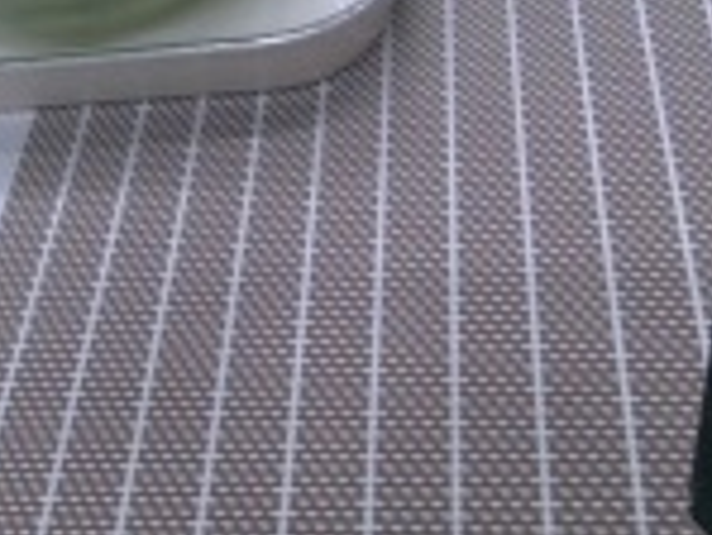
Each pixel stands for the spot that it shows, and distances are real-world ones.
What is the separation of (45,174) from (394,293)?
0.262 ft

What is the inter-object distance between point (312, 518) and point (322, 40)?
93mm

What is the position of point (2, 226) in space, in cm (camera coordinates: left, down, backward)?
(7.1, -0.8, -20.1)

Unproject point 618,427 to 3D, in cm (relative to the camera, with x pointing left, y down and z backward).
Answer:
(-3.9, 2.4, -16.1)

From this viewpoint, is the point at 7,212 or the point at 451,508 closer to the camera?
the point at 451,508

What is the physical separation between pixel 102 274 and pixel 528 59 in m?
0.095

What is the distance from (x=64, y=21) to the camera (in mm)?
212

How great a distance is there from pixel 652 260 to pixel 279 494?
74mm

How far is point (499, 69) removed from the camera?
21.3 cm

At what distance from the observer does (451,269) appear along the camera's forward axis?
18.3 centimetres

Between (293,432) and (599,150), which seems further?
(599,150)

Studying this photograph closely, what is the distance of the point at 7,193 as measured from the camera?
0.208 metres

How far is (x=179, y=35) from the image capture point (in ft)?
0.739

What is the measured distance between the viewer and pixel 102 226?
0.198 metres

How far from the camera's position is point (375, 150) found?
7.98 inches

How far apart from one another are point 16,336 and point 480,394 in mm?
83

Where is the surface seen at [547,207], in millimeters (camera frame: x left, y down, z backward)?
(-33, -11, -189)

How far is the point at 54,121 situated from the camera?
21.9 cm

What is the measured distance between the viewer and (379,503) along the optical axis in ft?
0.514

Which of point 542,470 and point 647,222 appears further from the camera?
point 647,222

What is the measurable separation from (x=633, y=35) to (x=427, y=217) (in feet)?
0.200
